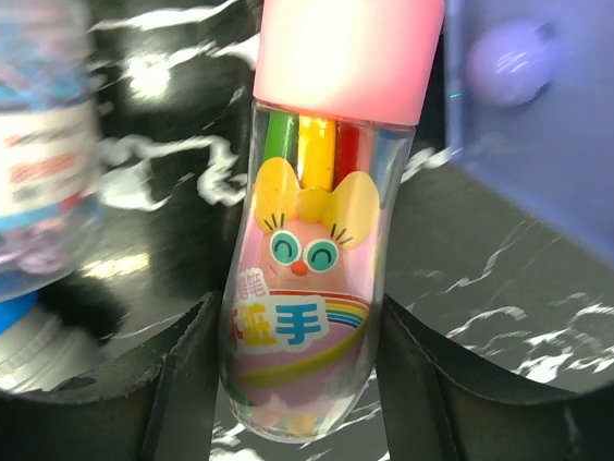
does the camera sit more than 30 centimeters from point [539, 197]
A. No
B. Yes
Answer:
A
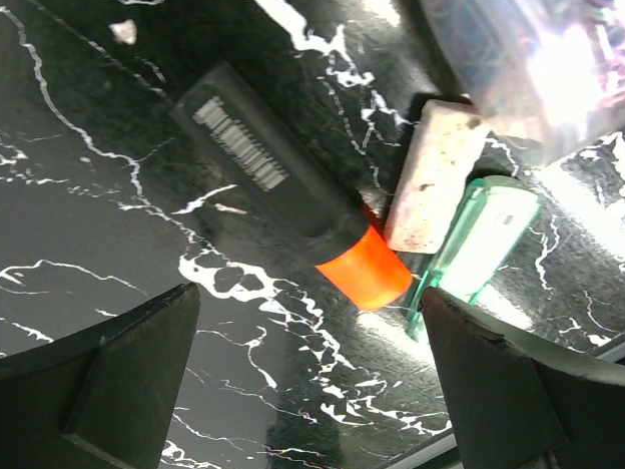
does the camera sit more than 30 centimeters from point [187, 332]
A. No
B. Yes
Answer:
A
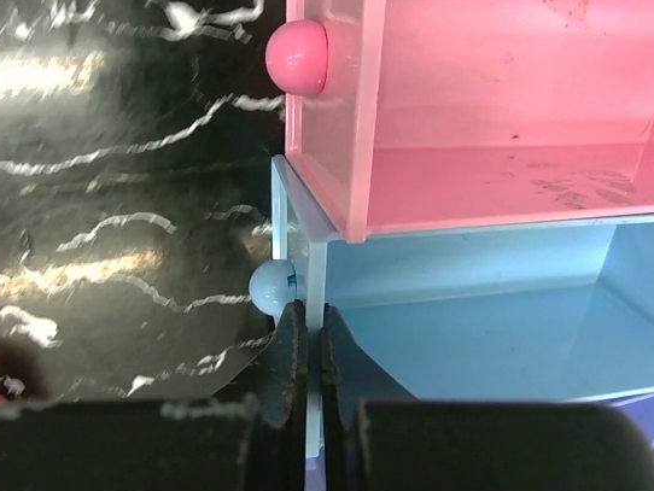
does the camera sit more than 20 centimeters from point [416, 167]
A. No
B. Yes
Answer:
A
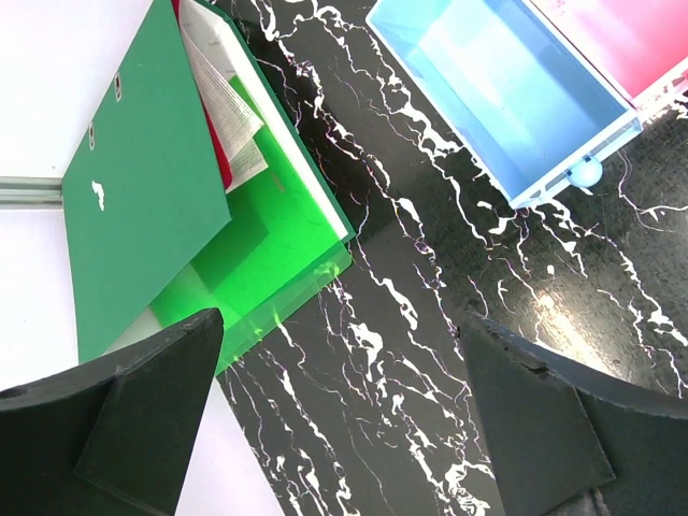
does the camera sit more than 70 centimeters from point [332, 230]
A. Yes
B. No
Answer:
B
